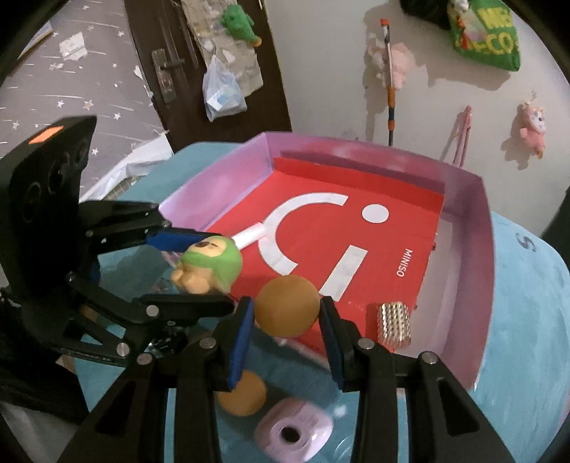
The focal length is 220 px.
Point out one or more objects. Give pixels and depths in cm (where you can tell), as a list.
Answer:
- studded gold roller (394, 326): 13.4 cm
- orange ball (287, 306): 11.4 cm
- blue tabletop (517, 356)

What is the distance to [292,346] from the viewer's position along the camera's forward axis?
0.428 ft

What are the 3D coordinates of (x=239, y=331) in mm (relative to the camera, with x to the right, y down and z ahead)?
(-20, 36, 87)

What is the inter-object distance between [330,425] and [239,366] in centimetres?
8.8

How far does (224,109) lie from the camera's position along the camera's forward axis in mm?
784

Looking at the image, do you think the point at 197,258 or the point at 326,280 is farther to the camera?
the point at 326,280

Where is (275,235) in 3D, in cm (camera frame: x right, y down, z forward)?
(-1.1, -1.3, 25.1)

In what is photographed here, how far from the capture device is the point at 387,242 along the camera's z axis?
0.695 feet

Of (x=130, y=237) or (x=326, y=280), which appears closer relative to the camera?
(x=130, y=237)

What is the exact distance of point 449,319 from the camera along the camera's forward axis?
0.146 metres

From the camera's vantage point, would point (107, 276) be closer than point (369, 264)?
No

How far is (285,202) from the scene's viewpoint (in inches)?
11.30

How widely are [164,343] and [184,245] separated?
96 mm

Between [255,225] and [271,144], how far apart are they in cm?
15.8

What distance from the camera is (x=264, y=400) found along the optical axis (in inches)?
5.03

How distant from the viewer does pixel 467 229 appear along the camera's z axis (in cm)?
18.1

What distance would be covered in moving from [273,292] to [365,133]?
1.241 m

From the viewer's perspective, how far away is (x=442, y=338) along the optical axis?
138 millimetres
